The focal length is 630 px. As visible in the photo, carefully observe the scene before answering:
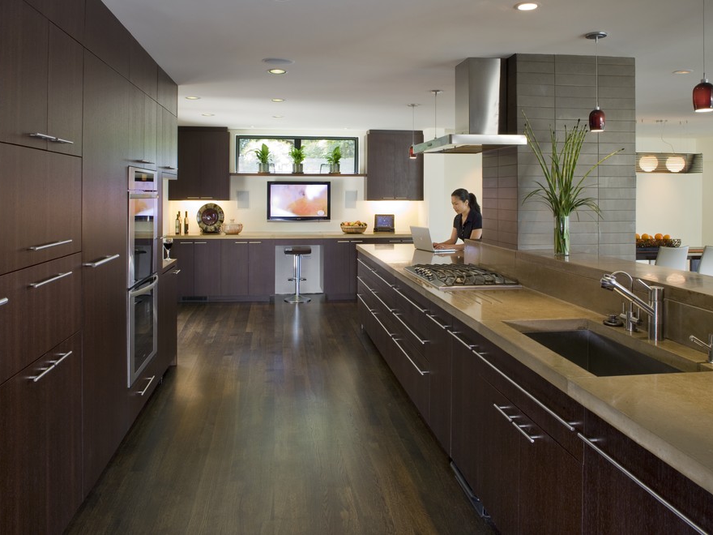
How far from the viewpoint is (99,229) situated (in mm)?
3041

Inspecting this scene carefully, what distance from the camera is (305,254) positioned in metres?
8.35

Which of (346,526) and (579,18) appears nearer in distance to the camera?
(346,526)

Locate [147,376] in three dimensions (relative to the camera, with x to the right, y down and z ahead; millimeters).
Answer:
(-1398, 730, 4174)

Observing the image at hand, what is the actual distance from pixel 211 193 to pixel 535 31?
19.8 feet

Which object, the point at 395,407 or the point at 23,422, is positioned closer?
the point at 23,422

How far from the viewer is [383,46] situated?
4.17 m

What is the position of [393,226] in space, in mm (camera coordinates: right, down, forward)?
(559, -623, 9589)

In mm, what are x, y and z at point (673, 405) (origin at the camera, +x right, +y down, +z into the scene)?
(804, 351, 1617)

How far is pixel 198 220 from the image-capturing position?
9.11 meters

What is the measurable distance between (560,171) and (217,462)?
9.63 feet

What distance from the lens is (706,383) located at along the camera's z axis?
1.84m

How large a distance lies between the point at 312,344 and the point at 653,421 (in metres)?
4.80

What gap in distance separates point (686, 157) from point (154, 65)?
355 inches

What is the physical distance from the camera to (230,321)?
7302 millimetres

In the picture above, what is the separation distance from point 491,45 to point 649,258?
163 inches

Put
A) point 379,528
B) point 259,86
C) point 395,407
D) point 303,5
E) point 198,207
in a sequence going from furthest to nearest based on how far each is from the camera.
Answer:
point 198,207, point 259,86, point 395,407, point 303,5, point 379,528

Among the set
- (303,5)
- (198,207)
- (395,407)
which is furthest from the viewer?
(198,207)

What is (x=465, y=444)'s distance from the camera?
296 centimetres

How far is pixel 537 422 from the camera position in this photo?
83.2 inches

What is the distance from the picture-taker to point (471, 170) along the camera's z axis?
9.39 meters

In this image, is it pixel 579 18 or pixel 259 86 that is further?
pixel 259 86

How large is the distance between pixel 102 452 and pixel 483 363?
6.31ft
